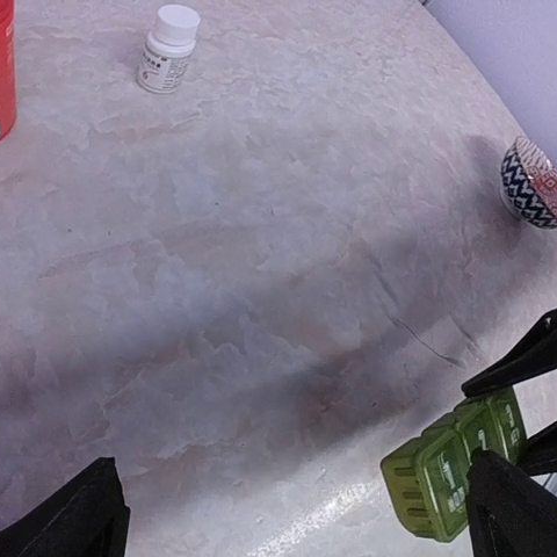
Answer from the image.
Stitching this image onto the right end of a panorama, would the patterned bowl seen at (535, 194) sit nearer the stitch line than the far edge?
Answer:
no
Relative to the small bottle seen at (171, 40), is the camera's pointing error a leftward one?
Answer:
no
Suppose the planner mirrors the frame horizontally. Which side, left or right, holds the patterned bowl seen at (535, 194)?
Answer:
left
